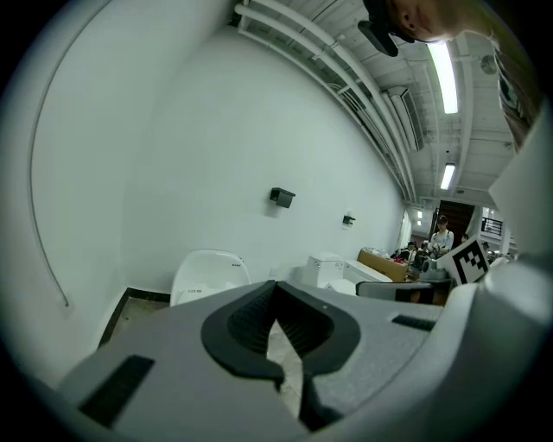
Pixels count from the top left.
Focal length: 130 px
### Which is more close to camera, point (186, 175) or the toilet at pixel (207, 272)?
toilet at pixel (207, 272)

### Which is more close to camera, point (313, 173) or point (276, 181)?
point (276, 181)

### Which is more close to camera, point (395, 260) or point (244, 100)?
point (244, 100)

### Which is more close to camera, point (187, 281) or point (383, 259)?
point (187, 281)

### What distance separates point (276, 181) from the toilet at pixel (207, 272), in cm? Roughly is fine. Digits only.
83

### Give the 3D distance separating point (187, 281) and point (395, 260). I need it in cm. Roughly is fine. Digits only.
292

